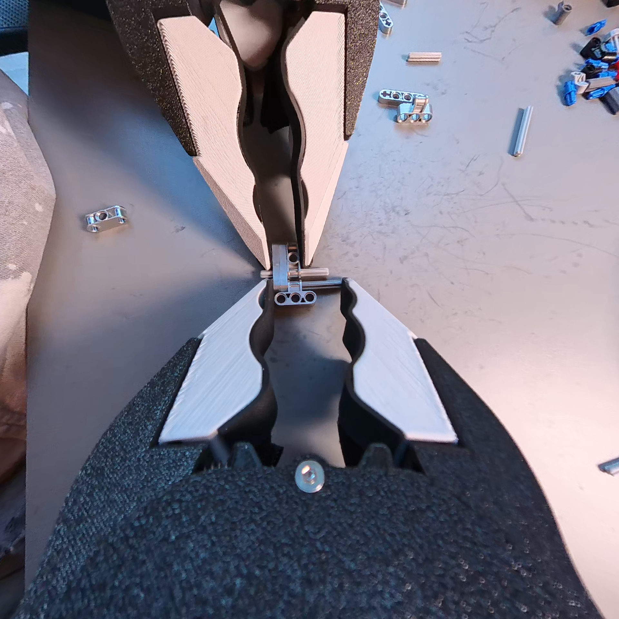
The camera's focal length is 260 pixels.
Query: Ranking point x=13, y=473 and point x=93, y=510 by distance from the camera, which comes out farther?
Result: Point x=13, y=473 lies farther out.
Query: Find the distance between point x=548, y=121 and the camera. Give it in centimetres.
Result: Maybe 18.0 centimetres.
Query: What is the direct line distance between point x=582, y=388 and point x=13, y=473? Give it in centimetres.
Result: About 34.2 centimetres.
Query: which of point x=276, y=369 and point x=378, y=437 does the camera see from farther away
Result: It would be point x=276, y=369.
